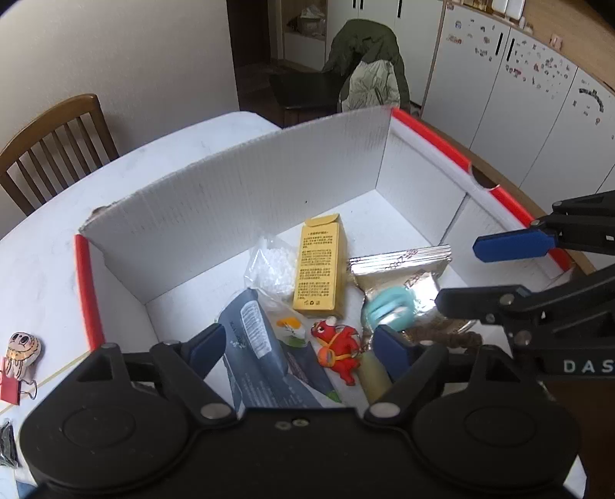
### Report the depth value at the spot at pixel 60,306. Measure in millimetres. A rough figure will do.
229 millimeters

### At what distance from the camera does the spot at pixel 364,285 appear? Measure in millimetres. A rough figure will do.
228 millimeters

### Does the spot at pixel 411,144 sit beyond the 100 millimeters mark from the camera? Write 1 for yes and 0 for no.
1

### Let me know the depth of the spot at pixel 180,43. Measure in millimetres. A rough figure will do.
740 millimeters

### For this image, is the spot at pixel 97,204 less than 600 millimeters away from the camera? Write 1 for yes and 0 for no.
1

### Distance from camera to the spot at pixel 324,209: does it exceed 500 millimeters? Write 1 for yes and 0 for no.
0

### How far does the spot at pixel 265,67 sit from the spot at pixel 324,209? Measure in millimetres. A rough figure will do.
2846 millimeters

